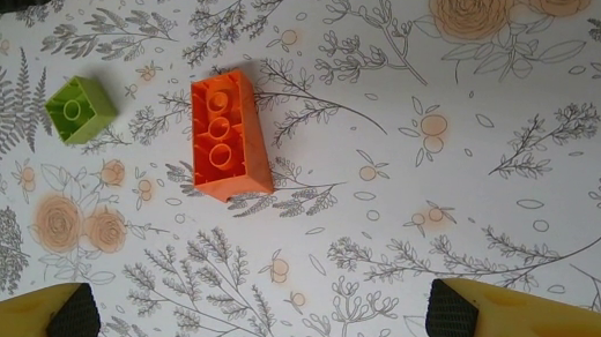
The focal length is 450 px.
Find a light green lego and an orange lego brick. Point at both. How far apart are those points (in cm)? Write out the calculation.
Light green lego: pixel (81, 110), depth ≈ 28.3 cm
Orange lego brick: pixel (229, 152), depth ≈ 23.6 cm
Gap across the image ≈ 9.9 cm
Depth gap = 28.3 − 23.6 = 4.7 cm
Total distance = √(gap across the image² + depth gap²) = √(9.9² + 4.7²) = 11.0 cm
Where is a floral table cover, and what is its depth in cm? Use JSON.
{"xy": [417, 9], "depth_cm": 24.0}
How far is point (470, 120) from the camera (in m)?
0.229
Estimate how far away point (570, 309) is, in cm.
7.4
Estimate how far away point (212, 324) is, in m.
0.270
